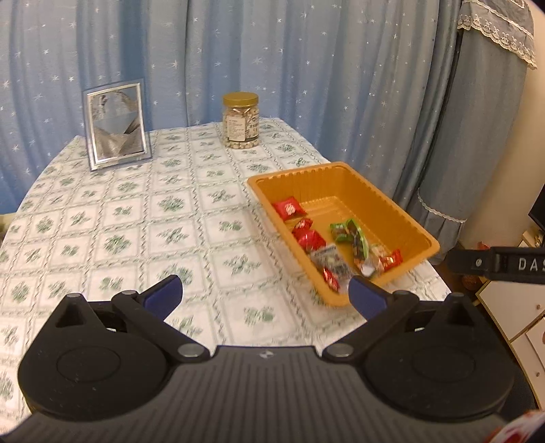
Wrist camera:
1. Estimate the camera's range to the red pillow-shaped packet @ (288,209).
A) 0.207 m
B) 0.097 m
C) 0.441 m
C) 0.441 m
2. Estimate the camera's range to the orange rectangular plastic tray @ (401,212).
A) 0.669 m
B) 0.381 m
B) 0.381 m
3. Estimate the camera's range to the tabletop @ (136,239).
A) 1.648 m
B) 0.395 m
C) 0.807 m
B) 0.395 m
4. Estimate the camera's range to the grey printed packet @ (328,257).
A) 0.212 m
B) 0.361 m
B) 0.361 m
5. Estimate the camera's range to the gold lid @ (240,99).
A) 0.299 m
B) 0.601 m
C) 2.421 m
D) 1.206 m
B) 0.601 m
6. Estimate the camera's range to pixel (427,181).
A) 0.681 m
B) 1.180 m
B) 1.180 m
